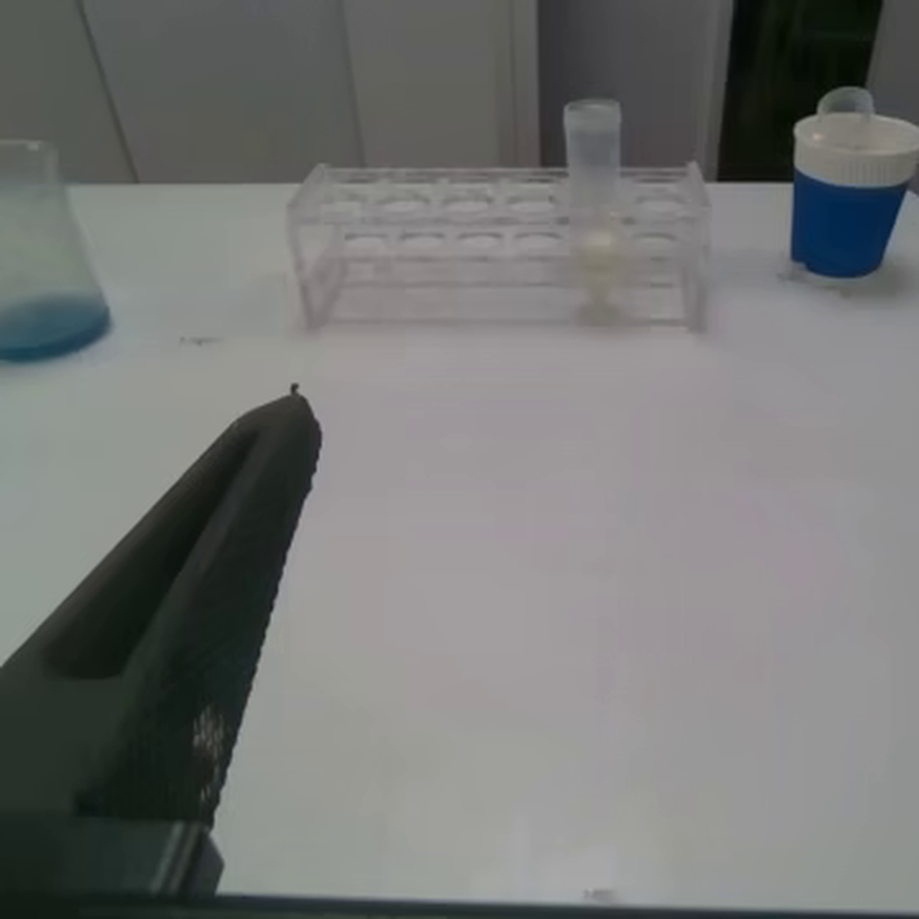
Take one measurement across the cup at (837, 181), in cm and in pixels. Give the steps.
True span ≈ 6.8 cm
Endpoints: (794, 166), (900, 205)
Span in pixels = √((900 - 794)² + (205 - 166)²) = 113 px
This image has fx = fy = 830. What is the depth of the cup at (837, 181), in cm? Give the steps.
Depth = focal length × true span / span in pixels = 830 × 6.8 / 113 = 49.9 cm
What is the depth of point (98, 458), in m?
0.404
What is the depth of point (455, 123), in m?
1.169
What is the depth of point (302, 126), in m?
1.355
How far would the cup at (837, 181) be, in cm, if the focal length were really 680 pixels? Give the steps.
Depth = focal length × true span / span in pixels = 680 × 6.8 / 113 = 40.9 cm
